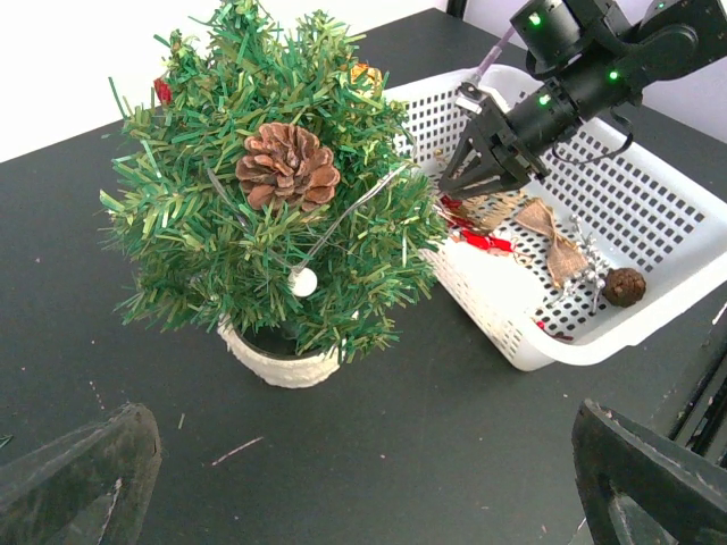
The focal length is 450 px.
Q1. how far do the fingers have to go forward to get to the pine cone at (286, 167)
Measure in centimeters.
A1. Still 11 cm.

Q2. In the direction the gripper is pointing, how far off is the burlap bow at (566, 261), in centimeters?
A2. Roughly 35 cm.

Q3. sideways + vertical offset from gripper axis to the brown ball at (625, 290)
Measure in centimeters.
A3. It's 24 cm right and 12 cm down.

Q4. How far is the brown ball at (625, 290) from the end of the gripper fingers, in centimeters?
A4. Around 40 cm to the brown ball at (625, 290).

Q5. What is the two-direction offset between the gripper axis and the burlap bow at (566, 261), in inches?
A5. The gripper should go 8 in right and 5 in down.

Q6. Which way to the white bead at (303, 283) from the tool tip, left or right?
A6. Left, I think.

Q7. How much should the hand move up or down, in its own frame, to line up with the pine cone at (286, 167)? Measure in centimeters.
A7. The up/down offset of the pine cone at (286, 167) from the tool axis, in gripper coordinates, is 3 cm up.

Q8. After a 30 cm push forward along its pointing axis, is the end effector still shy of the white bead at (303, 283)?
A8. no

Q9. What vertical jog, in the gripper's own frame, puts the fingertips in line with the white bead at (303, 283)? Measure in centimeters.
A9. The up/down offset of the white bead at (303, 283) from the tool axis, in the gripper frame, is 3 cm down.

